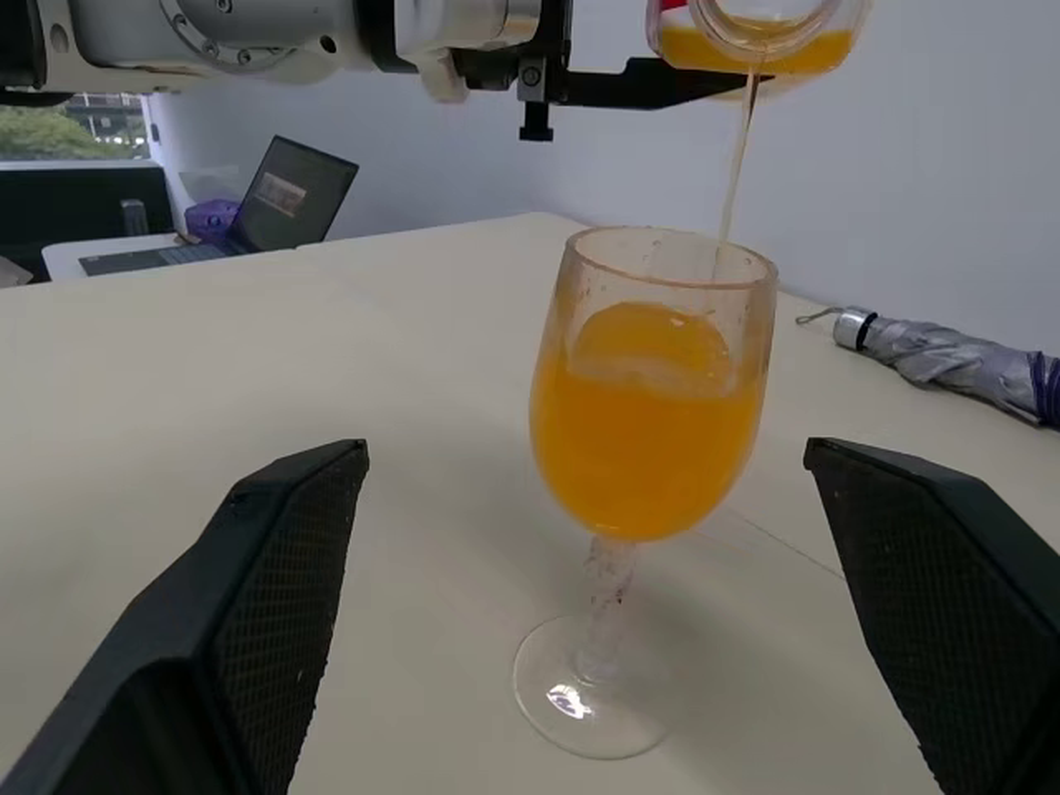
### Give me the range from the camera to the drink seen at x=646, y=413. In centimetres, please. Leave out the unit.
19

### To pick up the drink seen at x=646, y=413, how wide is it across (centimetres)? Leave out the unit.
7

